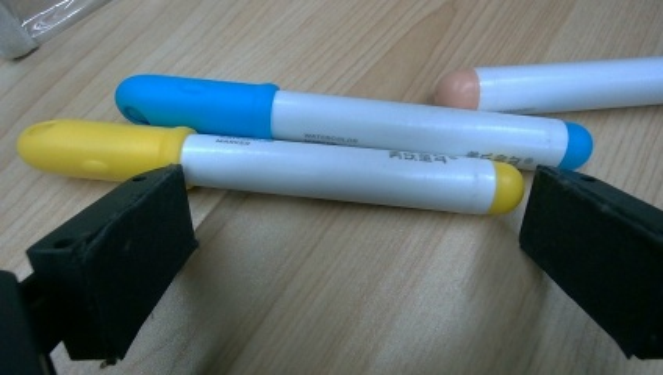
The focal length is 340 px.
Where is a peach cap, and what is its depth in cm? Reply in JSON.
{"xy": [458, 89], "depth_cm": 9.9}
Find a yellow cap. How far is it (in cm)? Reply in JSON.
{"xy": [108, 147], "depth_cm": 8.8}
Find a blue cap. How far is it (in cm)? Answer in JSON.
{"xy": [244, 110], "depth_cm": 9.3}
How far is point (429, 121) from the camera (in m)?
0.09
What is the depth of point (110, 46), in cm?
12.1
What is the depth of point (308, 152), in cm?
8.9
